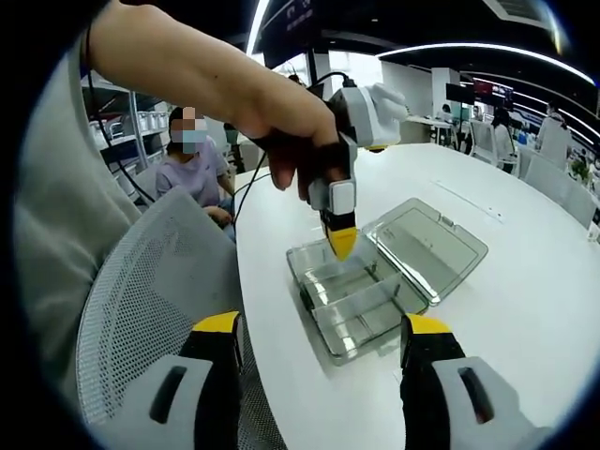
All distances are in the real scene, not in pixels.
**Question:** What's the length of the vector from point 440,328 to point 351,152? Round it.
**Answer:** 15 cm.

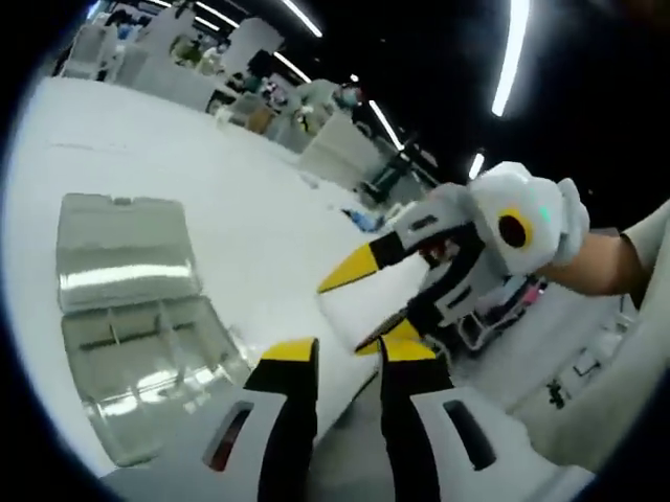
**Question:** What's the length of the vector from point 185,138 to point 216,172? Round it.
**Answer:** 20 cm.

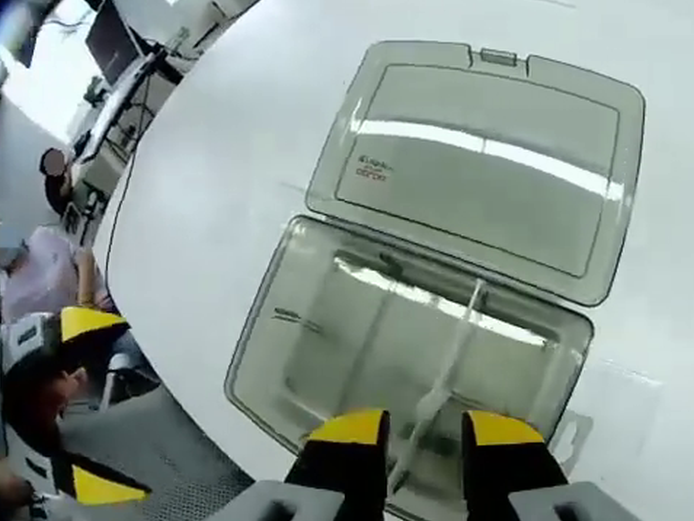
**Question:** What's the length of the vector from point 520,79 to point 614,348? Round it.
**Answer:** 16 cm.

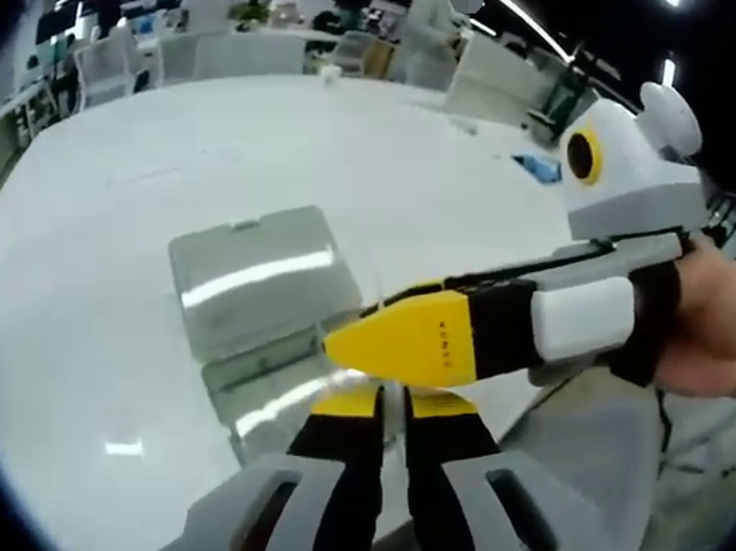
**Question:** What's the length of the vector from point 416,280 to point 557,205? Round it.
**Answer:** 65 cm.

